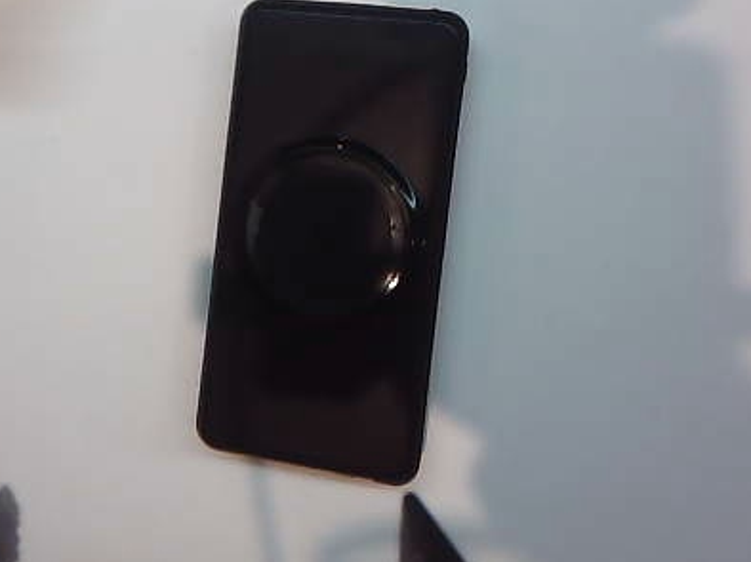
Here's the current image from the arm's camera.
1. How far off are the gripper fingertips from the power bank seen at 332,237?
Approximately 16.3 centimeters.
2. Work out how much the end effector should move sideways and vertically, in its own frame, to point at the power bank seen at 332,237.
Right by 2.0 centimeters / down by 6.8 centimeters.
